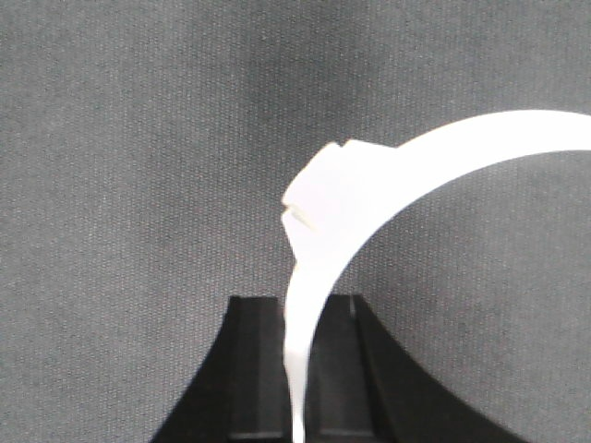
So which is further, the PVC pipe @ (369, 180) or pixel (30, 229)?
Of the PVC pipe @ (369, 180) and pixel (30, 229), the one with the larger depth is pixel (30, 229).
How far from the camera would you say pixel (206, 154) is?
The z-distance from the camera to pixel (206, 154) is 21.5 centimetres.
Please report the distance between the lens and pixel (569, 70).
By my estimate, pixel (569, 70) is 20.6 centimetres from the camera.
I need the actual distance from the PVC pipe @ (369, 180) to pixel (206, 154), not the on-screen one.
The 3D distance between the PVC pipe @ (369, 180) and pixel (206, 154) comes to 13.3 centimetres.
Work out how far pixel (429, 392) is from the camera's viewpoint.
Pixel (429, 392) lies at roughly 7.7 centimetres from the camera.
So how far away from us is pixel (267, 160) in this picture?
In camera coordinates, pixel (267, 160) has a depth of 21.5 centimetres.
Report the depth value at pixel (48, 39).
From the lens, pixel (48, 39) is about 21.1 centimetres away.
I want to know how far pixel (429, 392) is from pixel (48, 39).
A string stretched from pixel (429, 392) to pixel (48, 39) would measure 21.7 centimetres.
